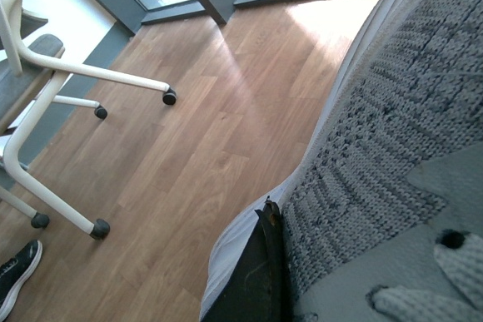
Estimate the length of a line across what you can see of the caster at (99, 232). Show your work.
Physical size ≈ 5.4 cm
Opposite edges: (96, 239), (104, 221)
Apparent size = √((104 - 96)² + (239 - 221)²) = 20 px
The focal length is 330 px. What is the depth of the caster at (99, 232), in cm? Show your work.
Depth = focal length · physical size / apparent size = 330 · 5.4 / 20 = 89.1 cm
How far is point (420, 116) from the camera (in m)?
0.07
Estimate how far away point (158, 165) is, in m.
1.02
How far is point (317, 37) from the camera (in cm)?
93.8
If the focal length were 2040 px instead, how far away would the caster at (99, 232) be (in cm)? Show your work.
Depth = focal length · physical size / apparent size = 2040 · 5.4 / 20 = 550.8 cm
